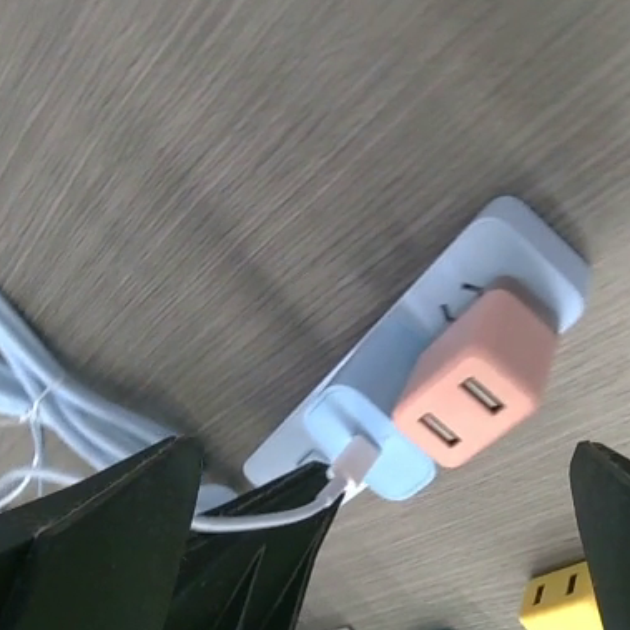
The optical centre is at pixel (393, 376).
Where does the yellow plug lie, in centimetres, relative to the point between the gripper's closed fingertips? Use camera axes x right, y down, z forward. 7.3, 8.1, 12.5
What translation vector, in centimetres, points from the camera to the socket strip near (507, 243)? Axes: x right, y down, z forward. 3.4, -3.9, 19.3
